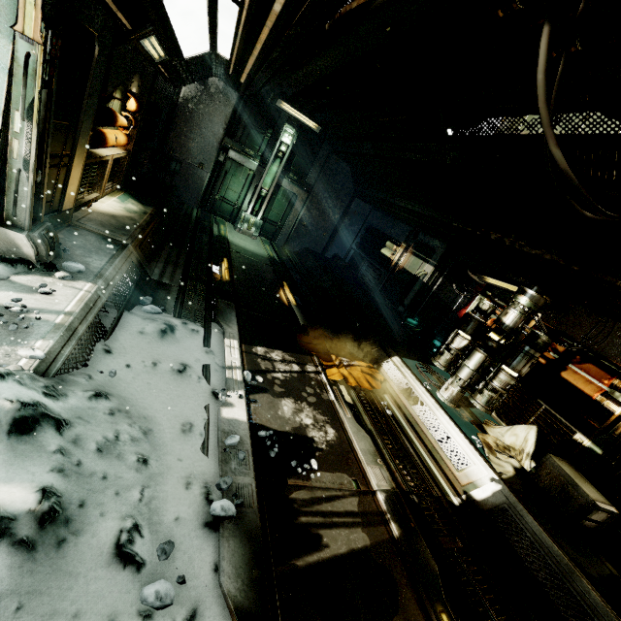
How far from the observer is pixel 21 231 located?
10.2 ft

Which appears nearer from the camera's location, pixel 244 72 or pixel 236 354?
pixel 236 354

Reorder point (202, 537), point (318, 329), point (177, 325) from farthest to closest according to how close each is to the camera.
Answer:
point (318, 329)
point (177, 325)
point (202, 537)

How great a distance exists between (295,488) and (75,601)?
6.06 feet

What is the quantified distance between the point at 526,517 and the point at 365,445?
2116 mm

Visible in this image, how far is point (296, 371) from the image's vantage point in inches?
197

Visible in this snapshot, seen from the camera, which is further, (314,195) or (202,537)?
(314,195)

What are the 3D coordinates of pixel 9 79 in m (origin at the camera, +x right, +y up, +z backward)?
(-2.46, 1.89, -2.54)

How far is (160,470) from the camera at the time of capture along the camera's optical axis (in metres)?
2.48

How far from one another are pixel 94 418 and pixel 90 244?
119 inches

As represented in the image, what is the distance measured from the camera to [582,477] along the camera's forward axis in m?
4.41

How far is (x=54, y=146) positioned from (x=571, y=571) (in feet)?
24.4

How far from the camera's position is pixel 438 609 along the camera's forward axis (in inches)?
105

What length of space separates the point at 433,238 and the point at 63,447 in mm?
9684

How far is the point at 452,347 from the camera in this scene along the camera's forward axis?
590 centimetres

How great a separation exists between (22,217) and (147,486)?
2.87m

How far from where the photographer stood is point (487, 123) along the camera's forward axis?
459 centimetres

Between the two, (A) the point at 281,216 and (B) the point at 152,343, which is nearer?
(B) the point at 152,343

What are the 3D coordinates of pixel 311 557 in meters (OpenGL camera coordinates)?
(0.01, -2.05, -2.57)

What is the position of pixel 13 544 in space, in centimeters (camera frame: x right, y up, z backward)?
(-145, -115, -152)

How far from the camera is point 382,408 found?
5.27 meters

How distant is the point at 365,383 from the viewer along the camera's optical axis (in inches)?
219

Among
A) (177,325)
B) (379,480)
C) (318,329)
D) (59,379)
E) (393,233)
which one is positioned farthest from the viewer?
(393,233)
